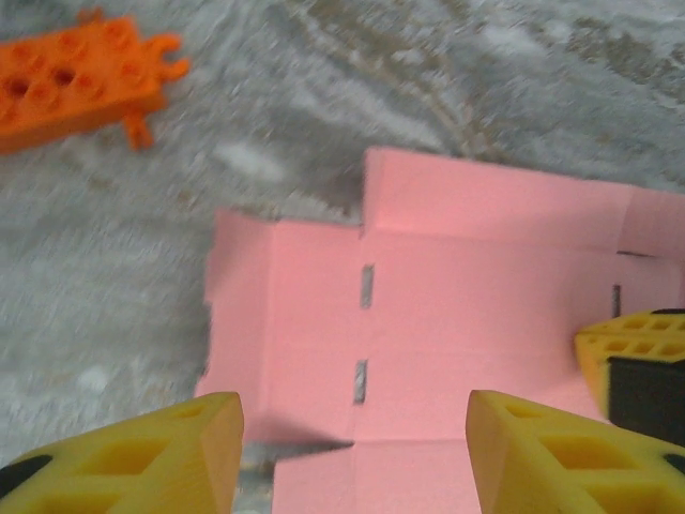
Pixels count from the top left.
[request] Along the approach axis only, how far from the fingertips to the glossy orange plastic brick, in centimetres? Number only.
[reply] 10.3
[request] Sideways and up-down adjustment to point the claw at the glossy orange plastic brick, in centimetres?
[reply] 10.1 left / 6.6 up
